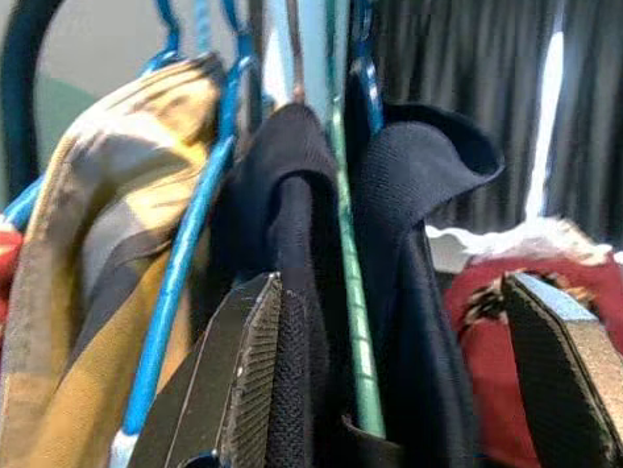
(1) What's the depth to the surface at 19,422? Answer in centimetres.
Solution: about 12.6 centimeters
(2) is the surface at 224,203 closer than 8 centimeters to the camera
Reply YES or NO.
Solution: NO
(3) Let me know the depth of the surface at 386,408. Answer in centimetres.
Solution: about 10.9 centimeters
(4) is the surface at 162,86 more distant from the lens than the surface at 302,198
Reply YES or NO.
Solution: YES
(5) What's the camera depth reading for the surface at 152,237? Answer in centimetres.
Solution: about 14.2 centimeters
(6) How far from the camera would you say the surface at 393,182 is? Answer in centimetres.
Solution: about 13.7 centimeters
